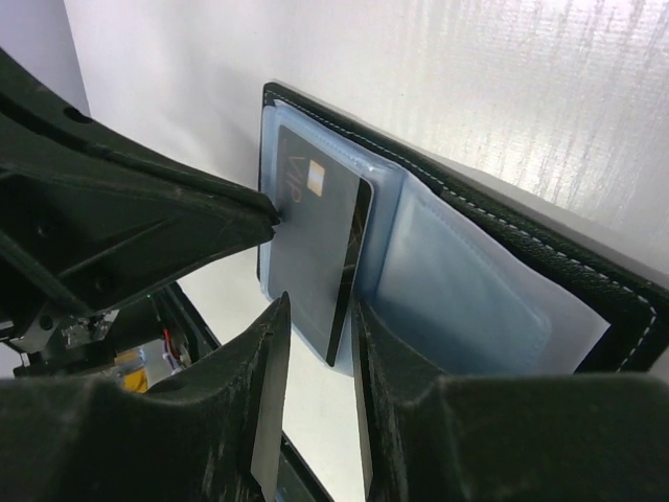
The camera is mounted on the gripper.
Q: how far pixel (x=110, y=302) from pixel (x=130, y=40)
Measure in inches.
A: Roughly 9.9 in.
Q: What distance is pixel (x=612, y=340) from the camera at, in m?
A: The camera is 0.083 m from pixel (x=612, y=340).
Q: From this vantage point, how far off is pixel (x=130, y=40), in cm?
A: That's 31.9 cm.
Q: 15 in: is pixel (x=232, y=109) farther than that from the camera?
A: No.
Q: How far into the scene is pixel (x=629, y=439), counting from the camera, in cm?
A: The depth is 3.1 cm.
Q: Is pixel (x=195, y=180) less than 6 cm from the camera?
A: No.
